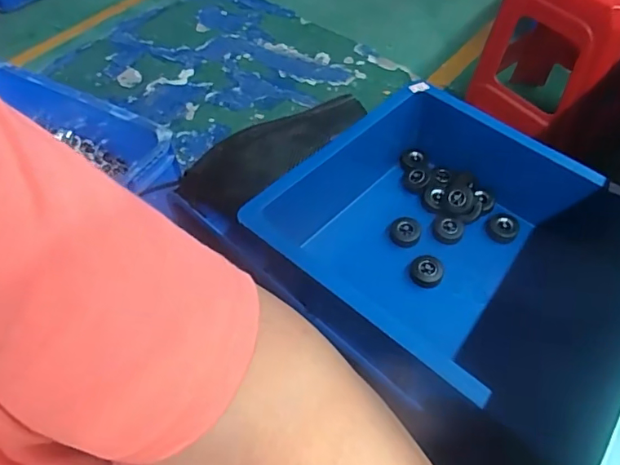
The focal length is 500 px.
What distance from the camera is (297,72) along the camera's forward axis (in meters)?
1.645

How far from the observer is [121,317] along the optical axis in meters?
0.165

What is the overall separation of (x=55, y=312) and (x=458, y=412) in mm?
329

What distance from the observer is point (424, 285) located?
57.5 cm

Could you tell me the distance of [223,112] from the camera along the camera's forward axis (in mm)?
1555

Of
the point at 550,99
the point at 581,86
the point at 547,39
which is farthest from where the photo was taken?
the point at 550,99

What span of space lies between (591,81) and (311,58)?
90.5 centimetres

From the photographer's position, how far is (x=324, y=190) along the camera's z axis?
0.681m

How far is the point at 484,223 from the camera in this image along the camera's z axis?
2.034 ft

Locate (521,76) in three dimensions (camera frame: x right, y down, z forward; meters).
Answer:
(0.701, -0.518, 1.585)

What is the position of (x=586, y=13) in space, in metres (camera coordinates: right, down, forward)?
(0.590, -0.469, 1.007)

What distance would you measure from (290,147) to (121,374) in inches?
18.02

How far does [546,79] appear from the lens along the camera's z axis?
1540mm

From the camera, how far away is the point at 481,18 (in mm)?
1781

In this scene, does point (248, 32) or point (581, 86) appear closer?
point (581, 86)

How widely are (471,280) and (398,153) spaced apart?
21.1cm

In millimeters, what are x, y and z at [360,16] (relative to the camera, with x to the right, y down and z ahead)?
(198, -833, 1901)

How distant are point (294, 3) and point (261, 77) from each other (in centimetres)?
61.7

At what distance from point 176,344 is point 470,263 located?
0.486 meters

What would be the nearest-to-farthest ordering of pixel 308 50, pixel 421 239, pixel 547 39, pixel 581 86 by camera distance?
pixel 421 239
pixel 581 86
pixel 547 39
pixel 308 50

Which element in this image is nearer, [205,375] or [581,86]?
[205,375]

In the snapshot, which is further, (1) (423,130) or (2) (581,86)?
(2) (581,86)

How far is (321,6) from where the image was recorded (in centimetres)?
198.5
